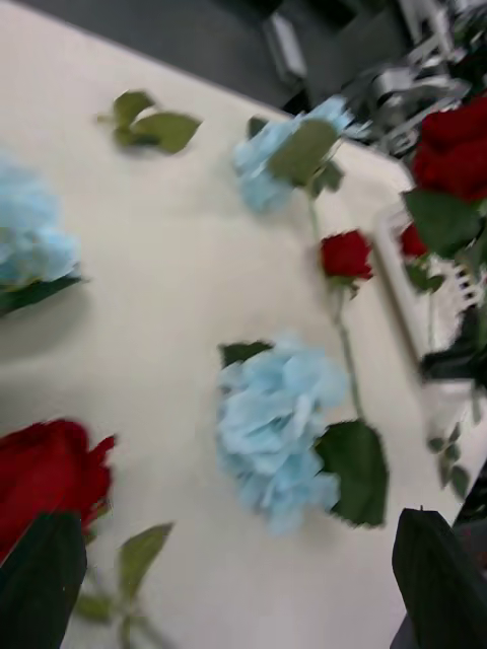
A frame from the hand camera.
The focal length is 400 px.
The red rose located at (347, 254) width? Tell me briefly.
In reality, the red rose located at (347, 254) is 6.6 cm wide.
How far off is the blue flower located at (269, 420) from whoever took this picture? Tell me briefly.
Looking through the camera, the blue flower located at (269, 420) is about 34.2 cm away.
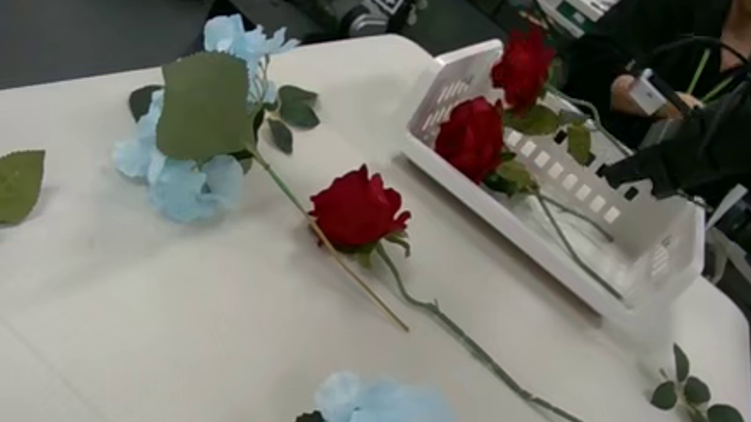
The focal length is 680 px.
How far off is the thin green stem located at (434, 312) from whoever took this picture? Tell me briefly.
Looking through the camera, the thin green stem located at (434, 312) is about 61.3 cm away.
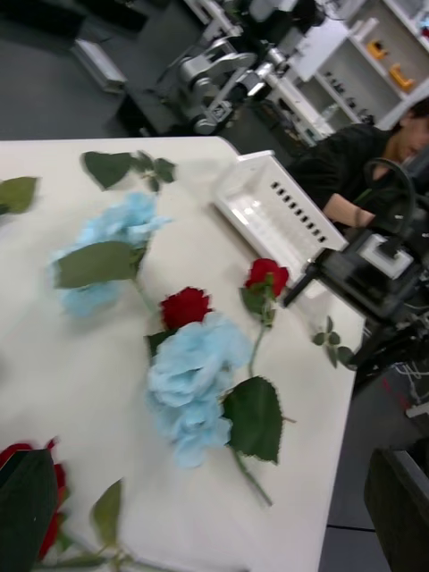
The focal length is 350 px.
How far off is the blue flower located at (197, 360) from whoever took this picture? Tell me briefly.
Looking through the camera, the blue flower located at (197, 360) is about 39.6 cm away.
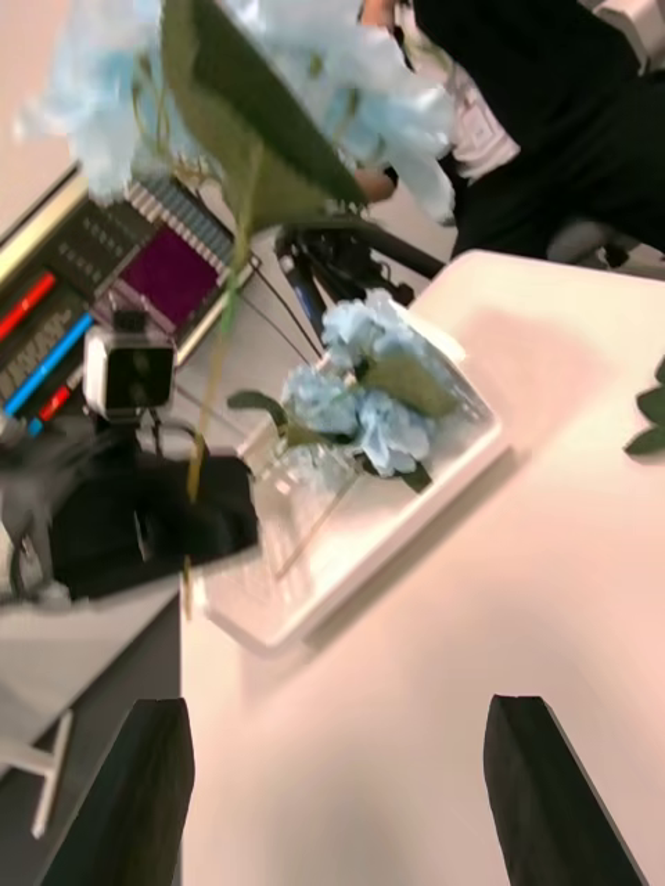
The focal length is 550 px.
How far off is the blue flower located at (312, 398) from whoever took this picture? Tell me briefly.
Looking through the camera, the blue flower located at (312, 398) is about 61.9 cm away.
